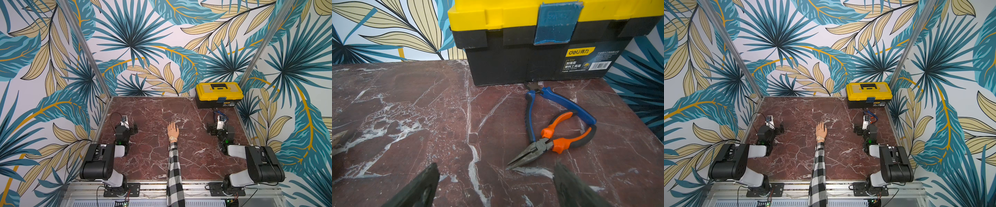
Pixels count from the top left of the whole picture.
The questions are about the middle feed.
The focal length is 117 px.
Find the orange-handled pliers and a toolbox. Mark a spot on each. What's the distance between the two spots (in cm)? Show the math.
Orange-handled pliers: pixel (565, 141), depth: about 17.8 cm
Toolbox: pixel (529, 53), depth: about 23.9 cm
Gap in the image plane: about 15.3 cm
Depth gap = 23.9 - 17.8 = 6.1 cm
Total distance = sqrt(gap in the image plane^2 + depth gap^2) = sqrt(15.3^2 + 6.1^2) = 16.5 cm
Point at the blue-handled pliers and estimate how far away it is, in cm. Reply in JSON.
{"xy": [556, 100], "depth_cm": 24.5}
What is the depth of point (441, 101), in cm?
28.1
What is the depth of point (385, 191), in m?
0.17
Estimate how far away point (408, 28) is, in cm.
38.4
